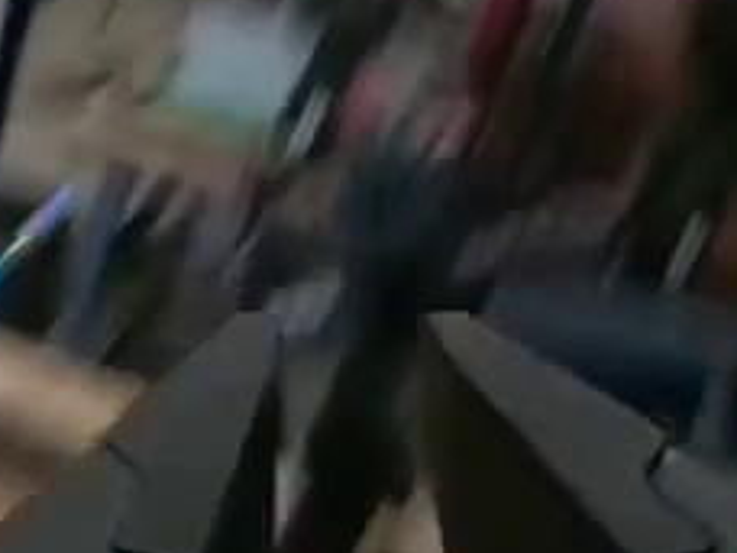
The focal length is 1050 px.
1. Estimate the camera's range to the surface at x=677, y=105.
Approx. 2325 millimetres
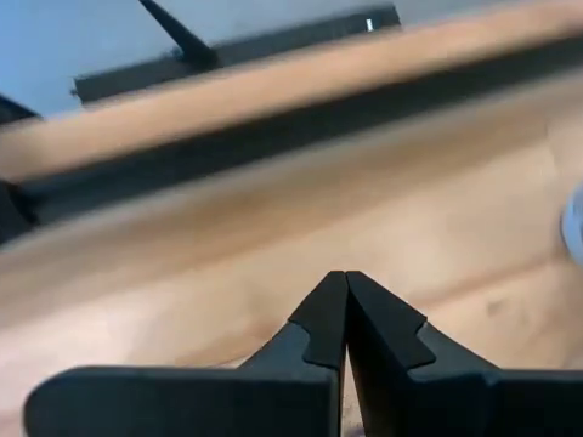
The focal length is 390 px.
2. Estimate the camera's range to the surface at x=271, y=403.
Approx. 35 millimetres
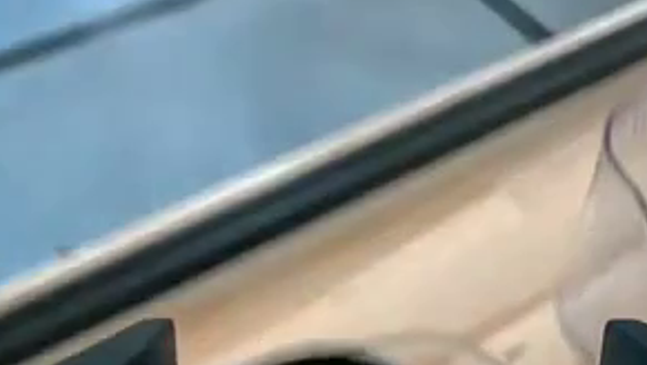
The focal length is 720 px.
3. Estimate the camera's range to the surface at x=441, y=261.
Approx. 348 millimetres
